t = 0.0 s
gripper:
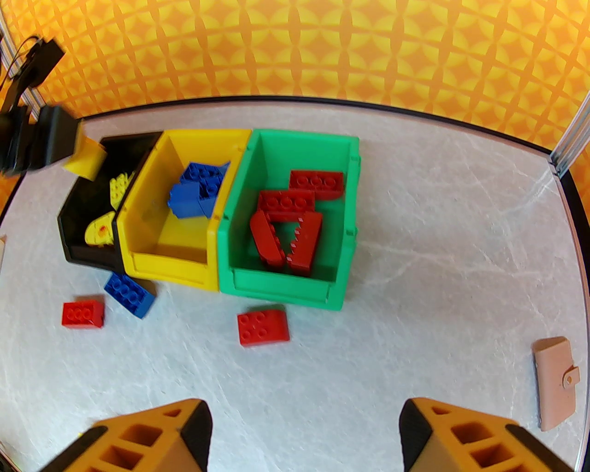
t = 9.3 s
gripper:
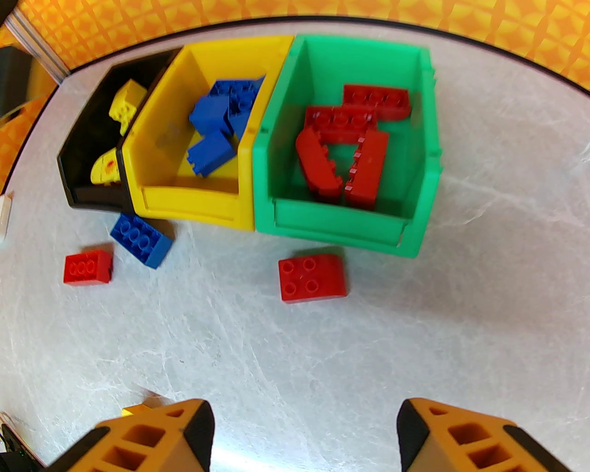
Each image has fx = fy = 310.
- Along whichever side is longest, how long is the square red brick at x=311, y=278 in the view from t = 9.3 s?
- roughly 5.0 cm
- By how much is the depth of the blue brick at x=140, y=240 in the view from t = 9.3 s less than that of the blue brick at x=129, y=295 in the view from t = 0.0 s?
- 5.8 cm
